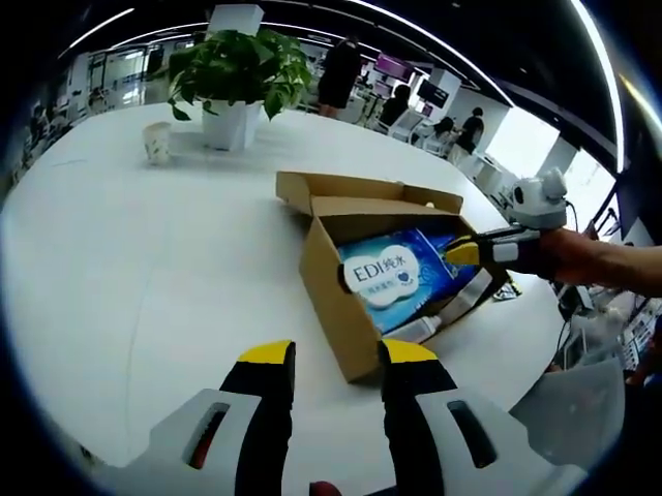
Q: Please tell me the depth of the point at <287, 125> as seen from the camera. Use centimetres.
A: That's 67.3 cm.
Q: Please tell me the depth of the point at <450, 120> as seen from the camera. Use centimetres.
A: That's 253.5 cm.
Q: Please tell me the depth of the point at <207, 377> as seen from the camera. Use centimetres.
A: That's 15.1 cm.
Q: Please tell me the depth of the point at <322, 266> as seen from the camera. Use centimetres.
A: That's 21.5 cm.
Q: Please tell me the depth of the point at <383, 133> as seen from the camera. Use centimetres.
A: That's 252.2 cm.
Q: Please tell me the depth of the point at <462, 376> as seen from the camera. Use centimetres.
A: That's 23.1 cm.
